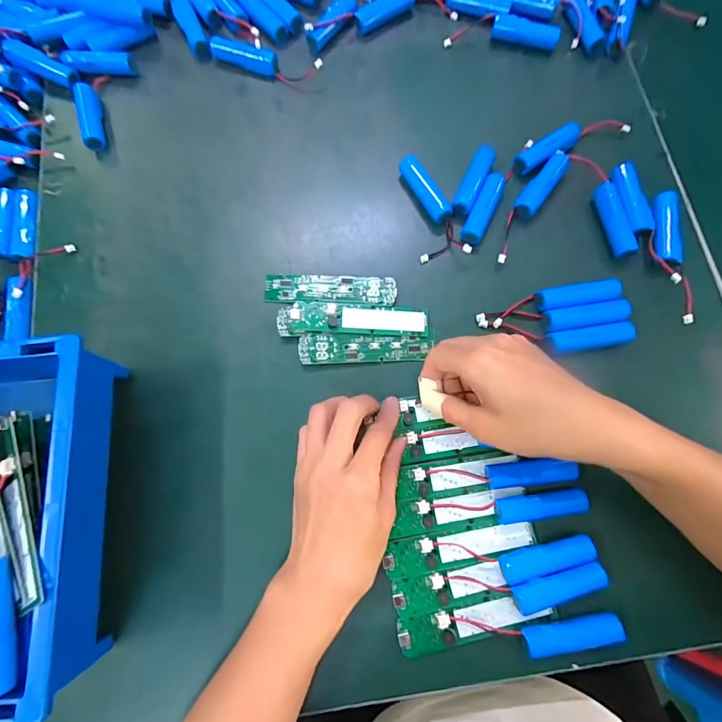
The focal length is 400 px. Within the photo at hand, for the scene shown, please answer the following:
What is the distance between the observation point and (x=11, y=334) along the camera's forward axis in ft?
1.144

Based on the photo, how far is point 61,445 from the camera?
0.813 ft

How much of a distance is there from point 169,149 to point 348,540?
0.394 meters

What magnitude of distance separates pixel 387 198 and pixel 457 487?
26.7 centimetres

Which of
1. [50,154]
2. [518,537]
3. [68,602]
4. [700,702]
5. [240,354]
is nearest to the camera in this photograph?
[68,602]

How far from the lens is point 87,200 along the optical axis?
0.381 m

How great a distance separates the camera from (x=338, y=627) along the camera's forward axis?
0.266 metres

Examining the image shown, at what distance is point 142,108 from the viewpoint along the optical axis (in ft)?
1.325

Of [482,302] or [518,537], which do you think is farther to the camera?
[482,302]

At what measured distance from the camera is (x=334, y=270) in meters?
0.362

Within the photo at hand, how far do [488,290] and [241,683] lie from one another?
34.6 cm

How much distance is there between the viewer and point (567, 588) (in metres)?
0.288

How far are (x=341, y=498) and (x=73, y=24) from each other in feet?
1.728

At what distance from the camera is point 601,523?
1.011 ft

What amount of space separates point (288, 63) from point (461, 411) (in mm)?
388

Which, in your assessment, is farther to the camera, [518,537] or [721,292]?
[721,292]

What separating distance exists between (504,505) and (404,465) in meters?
0.079

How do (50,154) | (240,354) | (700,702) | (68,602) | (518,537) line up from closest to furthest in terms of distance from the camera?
(68,602) < (518,537) < (240,354) < (50,154) < (700,702)

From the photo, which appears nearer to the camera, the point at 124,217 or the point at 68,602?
the point at 68,602

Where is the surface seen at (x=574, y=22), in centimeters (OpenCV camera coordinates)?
(21.9, -34.7, 41.5)

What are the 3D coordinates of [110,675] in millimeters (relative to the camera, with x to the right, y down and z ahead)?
(-195, 244, 315)

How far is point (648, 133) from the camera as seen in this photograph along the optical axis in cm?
39.0

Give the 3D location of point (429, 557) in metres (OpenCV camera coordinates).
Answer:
(0.051, 0.147, 0.303)
